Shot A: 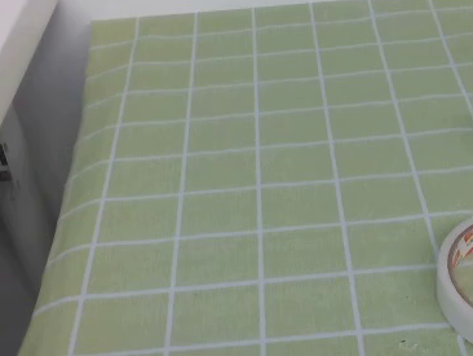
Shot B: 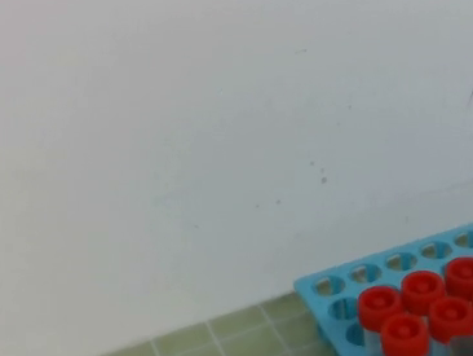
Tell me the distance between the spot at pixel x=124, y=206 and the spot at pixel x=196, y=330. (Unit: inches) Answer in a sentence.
A straight line from the spot at pixel x=124, y=206 to the spot at pixel x=196, y=330 would be 6.3 in long.
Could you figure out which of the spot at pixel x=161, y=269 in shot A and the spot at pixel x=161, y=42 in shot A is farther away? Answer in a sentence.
Of the spot at pixel x=161, y=269 in shot A and the spot at pixel x=161, y=42 in shot A, the one sitting further away is the spot at pixel x=161, y=42 in shot A.
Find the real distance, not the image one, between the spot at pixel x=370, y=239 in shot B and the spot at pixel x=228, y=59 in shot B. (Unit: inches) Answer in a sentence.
Between the spot at pixel x=370, y=239 in shot B and the spot at pixel x=228, y=59 in shot B, the distance is 9.0 in.
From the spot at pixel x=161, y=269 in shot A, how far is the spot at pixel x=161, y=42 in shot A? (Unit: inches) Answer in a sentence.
The real-world distance between the spot at pixel x=161, y=269 in shot A and the spot at pixel x=161, y=42 in shot A is approximately 11.2 in.
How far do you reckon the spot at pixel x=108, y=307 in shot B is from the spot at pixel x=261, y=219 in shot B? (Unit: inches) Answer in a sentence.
A string stretched from the spot at pixel x=108, y=307 in shot B to the spot at pixel x=261, y=219 in shot B would measure 5.9 in.
